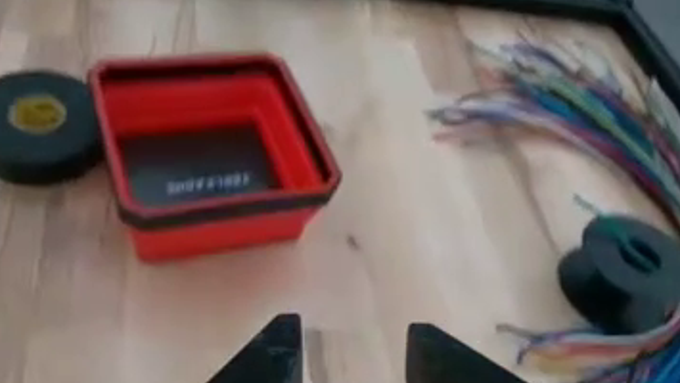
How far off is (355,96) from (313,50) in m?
0.056

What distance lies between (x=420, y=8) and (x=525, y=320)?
0.313 m

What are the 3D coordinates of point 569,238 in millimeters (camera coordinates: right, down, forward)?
(152, 32, 419)

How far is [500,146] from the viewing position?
46.4 centimetres

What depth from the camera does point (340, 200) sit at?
0.388m

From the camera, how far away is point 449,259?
378 millimetres

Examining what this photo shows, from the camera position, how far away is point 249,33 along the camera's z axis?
47.8 cm

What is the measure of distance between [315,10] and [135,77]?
214mm

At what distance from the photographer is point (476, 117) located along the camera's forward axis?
47.5 centimetres

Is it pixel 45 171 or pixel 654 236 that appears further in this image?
pixel 654 236

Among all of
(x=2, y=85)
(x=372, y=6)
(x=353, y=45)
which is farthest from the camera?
(x=372, y=6)

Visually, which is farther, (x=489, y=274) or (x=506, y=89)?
(x=506, y=89)

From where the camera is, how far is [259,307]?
322 mm

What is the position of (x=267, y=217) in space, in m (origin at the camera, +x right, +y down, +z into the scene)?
(-0.038, 0.014, 0.319)

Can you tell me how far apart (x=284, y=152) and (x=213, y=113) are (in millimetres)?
52

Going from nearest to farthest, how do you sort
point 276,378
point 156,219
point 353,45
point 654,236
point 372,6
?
point 276,378 → point 156,219 → point 654,236 → point 353,45 → point 372,6

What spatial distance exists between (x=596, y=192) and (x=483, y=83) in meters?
0.123

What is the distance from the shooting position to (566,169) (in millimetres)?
467

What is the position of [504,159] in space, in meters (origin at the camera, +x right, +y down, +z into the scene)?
(0.117, -0.022, 0.455)

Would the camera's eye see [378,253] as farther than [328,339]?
Yes

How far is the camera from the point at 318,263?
350mm

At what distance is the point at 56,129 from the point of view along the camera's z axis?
339mm
